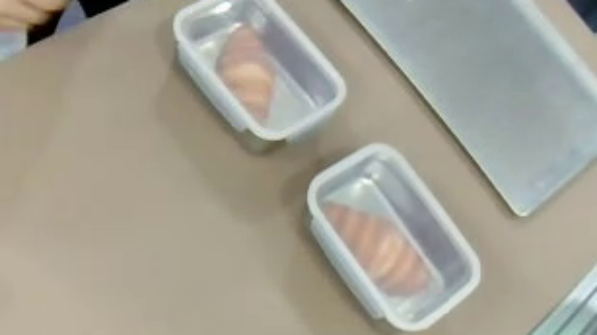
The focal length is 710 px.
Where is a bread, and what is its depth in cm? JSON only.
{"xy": [380, 246], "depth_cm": 75.5}
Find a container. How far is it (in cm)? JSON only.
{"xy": [310, 90], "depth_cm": 80.1}
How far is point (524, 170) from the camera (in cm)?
84.3
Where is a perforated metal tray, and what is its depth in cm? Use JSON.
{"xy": [440, 6], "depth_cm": 91.2}
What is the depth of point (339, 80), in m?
0.763
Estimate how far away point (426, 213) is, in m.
0.739
